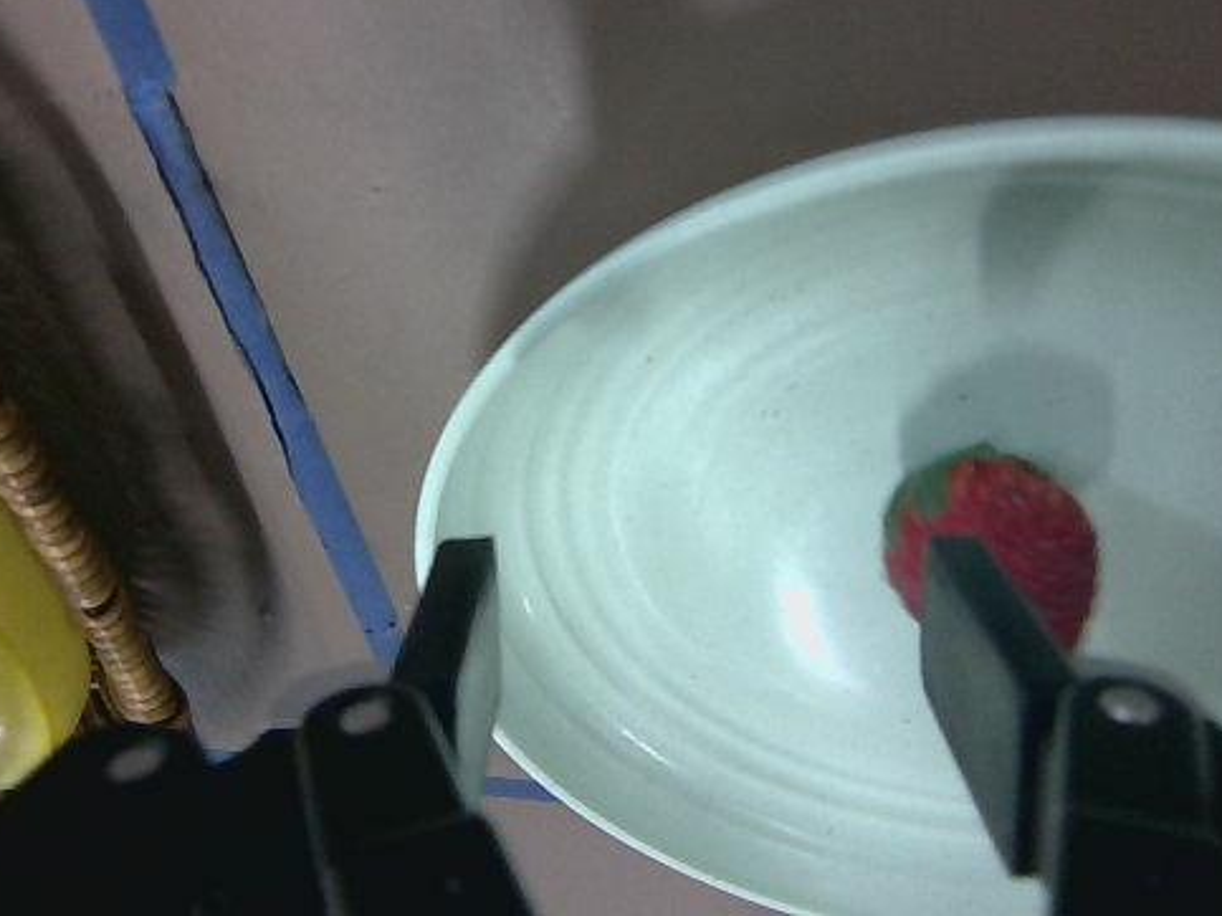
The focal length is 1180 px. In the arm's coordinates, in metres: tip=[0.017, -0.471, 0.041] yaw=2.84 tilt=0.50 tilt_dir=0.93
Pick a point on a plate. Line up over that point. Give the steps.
Plate: pixel (659, 459)
Going straight down, the gripper lands at: (743, 405)
Gap right in the picture: about -0.013 m
Gap up in the picture: about -0.015 m
Picture right, in the arm's axes = (cos(yaw), sin(yaw)) = (cos(2.84), sin(2.84)) = (-0.955, 0.297)
Picture up, in the arm's axes = (-sin(yaw), cos(yaw)) = (-0.297, -0.955)
Move = gap right * picture right + gap up * picture up = -0.013 * (-0.955, 0.297) + (-0.015) * (-0.297, -0.955) = (0.017, 0.010) m
New position = tip + move = (0.017, -0.471) + (0.017, 0.010) = (0.034, -0.461) m
Length of the move = sqrt(0.017^2 + 0.010^2) = 0.01972 m
Lined up already (within 0.02 m)? 0.01972 < 0.02, so yes
